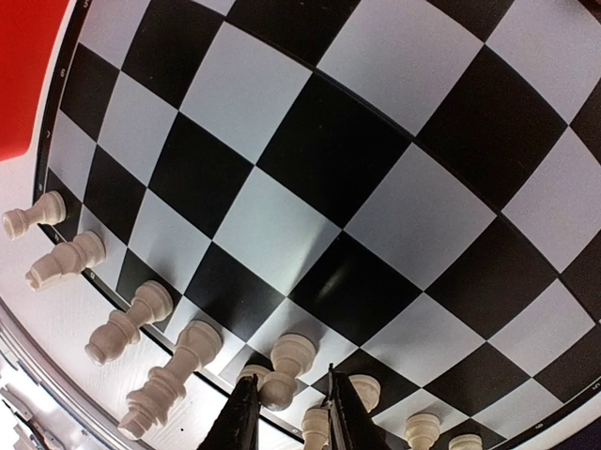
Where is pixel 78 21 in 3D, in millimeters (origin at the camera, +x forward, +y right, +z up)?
(93, -88, 84)

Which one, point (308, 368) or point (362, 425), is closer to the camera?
point (362, 425)

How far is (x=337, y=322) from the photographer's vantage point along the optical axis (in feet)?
0.342

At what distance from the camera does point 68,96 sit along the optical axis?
4.21 inches

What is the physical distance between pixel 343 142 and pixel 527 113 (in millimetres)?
51

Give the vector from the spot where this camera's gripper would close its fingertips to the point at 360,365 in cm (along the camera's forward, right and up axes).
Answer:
(1.5, 2.5, 0.1)

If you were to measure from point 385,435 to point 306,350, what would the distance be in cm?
6.5

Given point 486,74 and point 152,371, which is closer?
point 486,74

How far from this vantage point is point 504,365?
0.092 metres

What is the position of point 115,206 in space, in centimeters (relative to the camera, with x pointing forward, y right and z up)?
(11.8, -7.3, 0.7)

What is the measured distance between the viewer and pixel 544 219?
72mm

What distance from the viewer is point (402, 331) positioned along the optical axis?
0.098m

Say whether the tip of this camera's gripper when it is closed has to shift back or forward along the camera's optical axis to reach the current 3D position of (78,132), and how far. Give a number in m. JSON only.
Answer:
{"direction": "forward", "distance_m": 0.018}

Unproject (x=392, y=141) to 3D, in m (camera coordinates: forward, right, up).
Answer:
(0.079, 0.026, 0.022)

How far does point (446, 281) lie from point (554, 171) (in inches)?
1.79

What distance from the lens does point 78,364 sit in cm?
23.0

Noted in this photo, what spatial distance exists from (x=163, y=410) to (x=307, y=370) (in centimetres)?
5.2

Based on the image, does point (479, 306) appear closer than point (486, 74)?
No

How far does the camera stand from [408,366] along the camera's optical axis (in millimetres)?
103

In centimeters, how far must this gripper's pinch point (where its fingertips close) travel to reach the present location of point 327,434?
4.4

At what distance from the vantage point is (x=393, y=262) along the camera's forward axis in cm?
9.1

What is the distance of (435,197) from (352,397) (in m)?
0.058

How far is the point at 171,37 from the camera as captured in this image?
86 millimetres

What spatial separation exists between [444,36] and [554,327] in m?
0.098

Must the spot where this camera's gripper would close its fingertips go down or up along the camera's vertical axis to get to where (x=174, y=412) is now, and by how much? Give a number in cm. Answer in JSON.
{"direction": "down", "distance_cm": 8.4}
